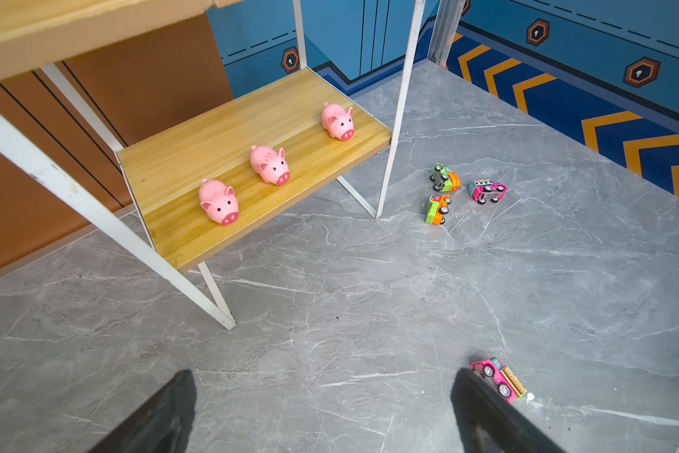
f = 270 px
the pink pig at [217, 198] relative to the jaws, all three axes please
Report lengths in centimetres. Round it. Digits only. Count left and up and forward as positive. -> (10, 0, 18)
